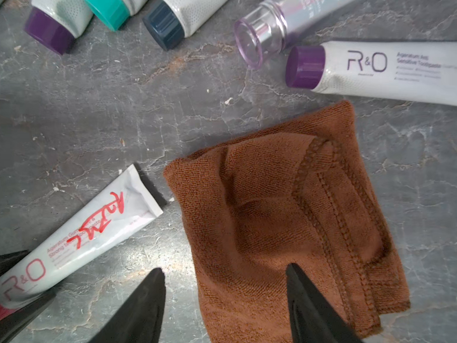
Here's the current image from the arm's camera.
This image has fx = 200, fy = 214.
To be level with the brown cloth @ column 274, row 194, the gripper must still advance 4.5 centimetres.
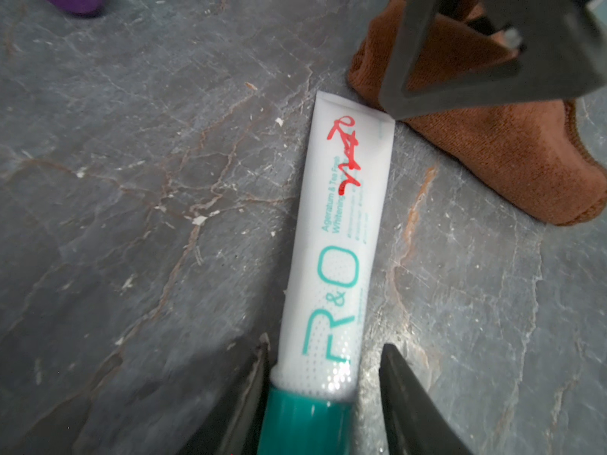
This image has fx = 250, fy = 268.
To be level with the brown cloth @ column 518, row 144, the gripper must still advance 7.7 centimetres.
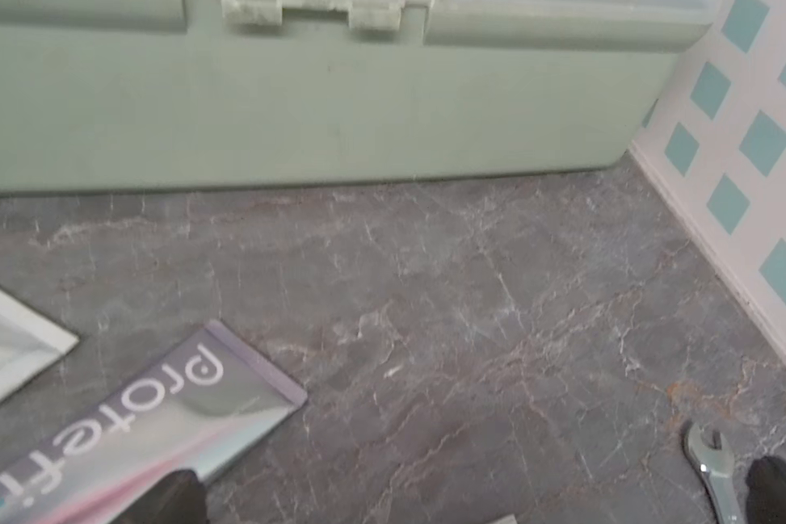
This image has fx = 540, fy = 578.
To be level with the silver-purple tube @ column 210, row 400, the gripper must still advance 8.4 centimetres.
